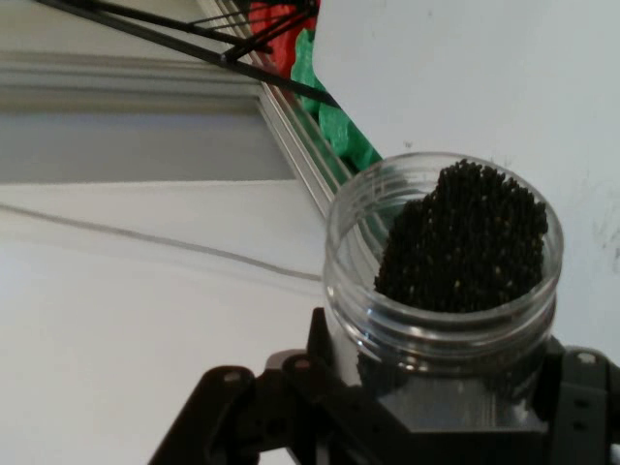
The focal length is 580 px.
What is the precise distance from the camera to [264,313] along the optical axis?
2.372ft

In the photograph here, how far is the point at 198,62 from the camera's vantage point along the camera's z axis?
3.653 ft

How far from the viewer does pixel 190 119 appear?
1.065 meters

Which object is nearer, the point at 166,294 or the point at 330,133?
the point at 166,294

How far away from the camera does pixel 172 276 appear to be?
2.432ft

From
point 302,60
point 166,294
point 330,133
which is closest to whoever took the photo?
point 166,294

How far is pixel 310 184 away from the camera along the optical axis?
896 millimetres

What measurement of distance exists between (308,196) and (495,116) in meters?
0.466

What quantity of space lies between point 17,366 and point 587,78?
571mm

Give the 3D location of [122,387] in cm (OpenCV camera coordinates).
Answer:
(-19.1, 15.8, 60.2)

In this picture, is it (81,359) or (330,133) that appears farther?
(330,133)

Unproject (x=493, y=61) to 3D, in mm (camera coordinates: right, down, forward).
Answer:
(148, -138, 476)

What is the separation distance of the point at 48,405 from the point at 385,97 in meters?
0.464

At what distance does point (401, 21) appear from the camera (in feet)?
1.974

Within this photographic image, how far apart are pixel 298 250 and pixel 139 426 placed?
0.343 m

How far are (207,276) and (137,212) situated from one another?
0.155 m

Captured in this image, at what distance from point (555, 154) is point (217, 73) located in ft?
2.658

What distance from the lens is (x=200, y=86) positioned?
1092 millimetres

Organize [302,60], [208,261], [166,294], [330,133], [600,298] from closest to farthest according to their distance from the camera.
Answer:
[600,298] → [166,294] → [208,261] → [330,133] → [302,60]

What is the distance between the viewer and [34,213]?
772mm

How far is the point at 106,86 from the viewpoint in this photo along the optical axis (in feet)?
3.337

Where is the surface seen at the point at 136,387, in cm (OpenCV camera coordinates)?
(-17.8, 15.9, 60.5)

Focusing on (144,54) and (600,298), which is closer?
(600,298)
